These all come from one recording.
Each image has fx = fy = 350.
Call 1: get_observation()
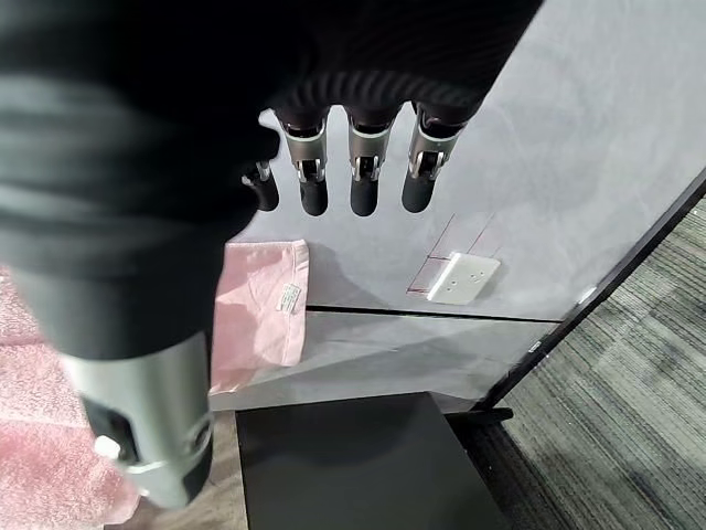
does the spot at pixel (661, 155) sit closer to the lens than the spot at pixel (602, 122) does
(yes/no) No.
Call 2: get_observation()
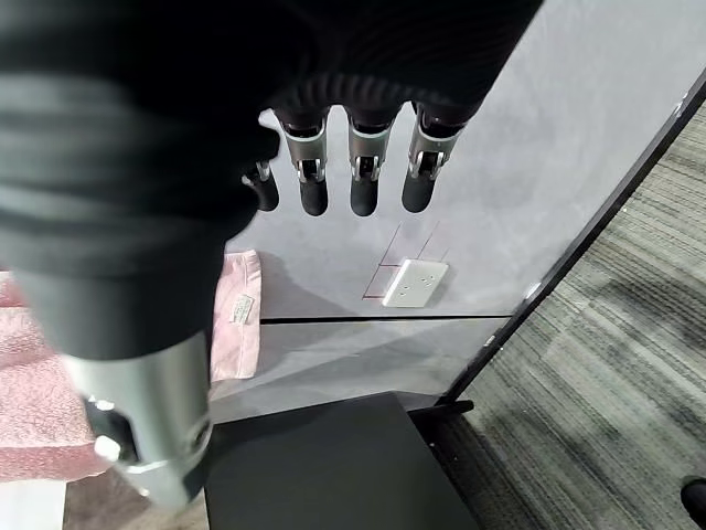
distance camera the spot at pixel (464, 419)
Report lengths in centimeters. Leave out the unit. 87
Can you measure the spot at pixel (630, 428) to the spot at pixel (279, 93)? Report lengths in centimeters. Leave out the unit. 82
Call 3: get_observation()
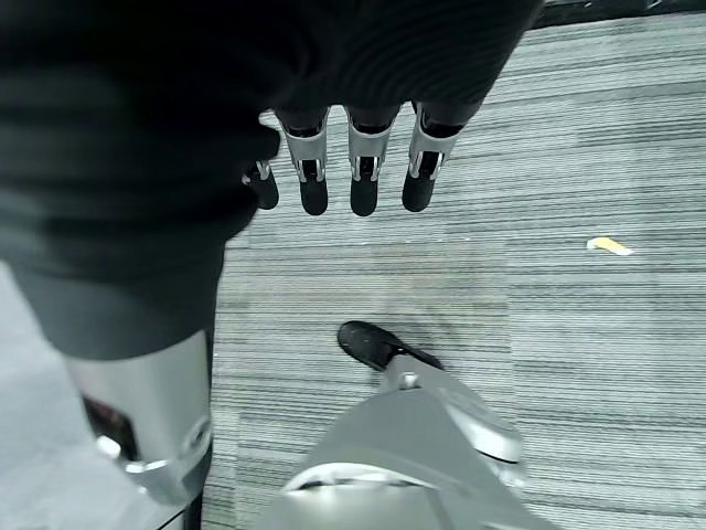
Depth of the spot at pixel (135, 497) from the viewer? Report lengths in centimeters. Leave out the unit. 51
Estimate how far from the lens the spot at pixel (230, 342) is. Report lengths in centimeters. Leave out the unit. 72
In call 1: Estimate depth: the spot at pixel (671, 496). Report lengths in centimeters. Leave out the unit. 56
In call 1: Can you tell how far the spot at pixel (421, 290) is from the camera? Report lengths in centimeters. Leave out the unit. 52
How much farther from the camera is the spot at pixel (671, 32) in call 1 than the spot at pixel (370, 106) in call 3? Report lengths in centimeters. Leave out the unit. 26
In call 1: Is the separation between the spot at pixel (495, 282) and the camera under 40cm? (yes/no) No.
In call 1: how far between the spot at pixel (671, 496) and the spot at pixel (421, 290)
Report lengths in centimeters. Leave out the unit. 55
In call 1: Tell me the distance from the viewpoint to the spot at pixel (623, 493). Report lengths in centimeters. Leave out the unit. 62
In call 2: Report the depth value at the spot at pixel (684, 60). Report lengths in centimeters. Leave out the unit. 46
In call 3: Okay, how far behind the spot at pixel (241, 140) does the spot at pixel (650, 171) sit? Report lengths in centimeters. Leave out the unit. 52
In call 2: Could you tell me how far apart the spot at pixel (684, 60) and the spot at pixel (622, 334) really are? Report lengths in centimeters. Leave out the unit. 44
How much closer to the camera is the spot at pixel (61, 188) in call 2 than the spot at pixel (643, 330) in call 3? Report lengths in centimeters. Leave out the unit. 50
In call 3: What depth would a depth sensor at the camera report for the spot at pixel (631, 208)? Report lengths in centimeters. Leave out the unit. 58
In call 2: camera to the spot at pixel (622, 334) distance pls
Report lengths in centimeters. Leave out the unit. 64
